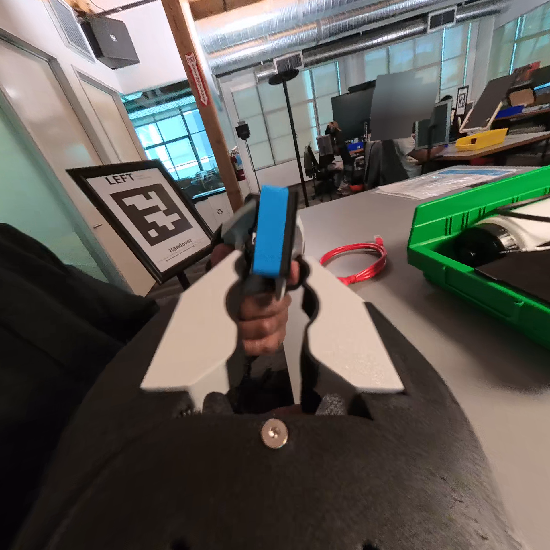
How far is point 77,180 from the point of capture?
50.7 centimetres

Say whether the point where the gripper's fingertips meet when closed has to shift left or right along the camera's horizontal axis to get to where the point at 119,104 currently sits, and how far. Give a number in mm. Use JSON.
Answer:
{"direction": "left", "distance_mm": 2293}

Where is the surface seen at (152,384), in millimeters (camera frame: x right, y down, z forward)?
(-34, 30, 64)

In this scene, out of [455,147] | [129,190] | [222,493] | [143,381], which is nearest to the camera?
[222,493]

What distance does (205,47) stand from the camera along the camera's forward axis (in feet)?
12.164

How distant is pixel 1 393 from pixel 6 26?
10.606 feet

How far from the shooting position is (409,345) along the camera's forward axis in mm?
78

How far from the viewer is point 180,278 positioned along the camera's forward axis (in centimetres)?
70.2

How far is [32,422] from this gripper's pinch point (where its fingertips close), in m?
0.242

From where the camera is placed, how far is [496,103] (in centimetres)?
216.7

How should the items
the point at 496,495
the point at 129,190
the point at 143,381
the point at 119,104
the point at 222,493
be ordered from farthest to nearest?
the point at 119,104
the point at 129,190
the point at 496,495
the point at 143,381
the point at 222,493

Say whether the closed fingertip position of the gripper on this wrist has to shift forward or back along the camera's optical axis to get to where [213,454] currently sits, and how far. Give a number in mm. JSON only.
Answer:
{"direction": "back", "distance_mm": 106}

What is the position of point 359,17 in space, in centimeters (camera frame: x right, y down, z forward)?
(146.2, -444.5, 398.6)

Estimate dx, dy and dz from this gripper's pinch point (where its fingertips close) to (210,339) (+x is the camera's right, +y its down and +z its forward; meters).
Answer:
(-0.019, 0.036, -0.077)

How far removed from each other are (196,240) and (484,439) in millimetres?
679

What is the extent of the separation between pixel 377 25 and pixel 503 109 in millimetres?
2730

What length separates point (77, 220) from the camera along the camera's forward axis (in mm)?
2033

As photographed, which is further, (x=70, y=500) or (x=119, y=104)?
(x=119, y=104)

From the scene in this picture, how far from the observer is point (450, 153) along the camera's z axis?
2.153 m

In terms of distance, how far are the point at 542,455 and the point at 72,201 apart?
271.4 cm

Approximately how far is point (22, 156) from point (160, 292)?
1.587m

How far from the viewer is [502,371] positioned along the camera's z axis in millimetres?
193

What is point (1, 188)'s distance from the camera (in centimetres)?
162.6

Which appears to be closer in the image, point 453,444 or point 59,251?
point 453,444

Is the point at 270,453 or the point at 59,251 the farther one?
the point at 59,251

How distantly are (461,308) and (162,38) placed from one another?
4.915 meters

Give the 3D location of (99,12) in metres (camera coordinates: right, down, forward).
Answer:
(-2.274, -3.413, 2.996)
